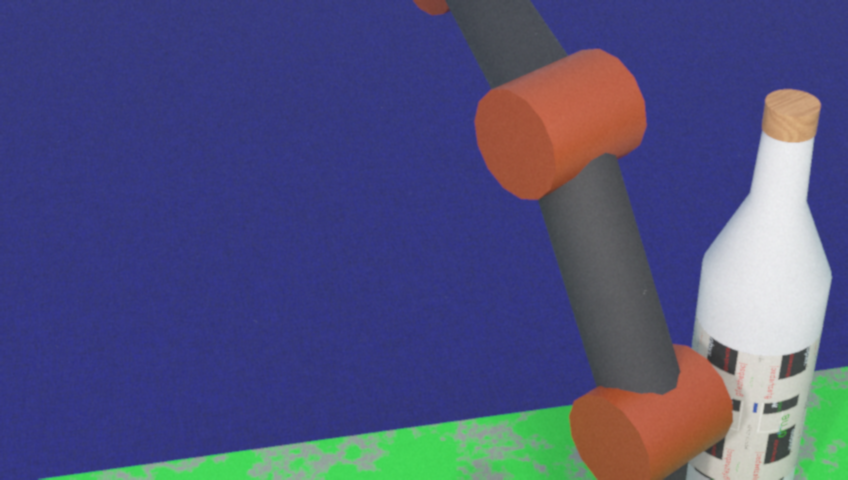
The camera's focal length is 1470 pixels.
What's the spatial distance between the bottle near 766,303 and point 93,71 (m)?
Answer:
~2.24 m
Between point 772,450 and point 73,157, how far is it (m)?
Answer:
~1.93 m
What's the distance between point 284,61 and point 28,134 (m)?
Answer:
~0.52 m
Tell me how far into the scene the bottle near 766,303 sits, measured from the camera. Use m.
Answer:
~0.86 m
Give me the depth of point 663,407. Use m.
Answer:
~0.83 m
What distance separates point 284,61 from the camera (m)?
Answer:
~2.92 m
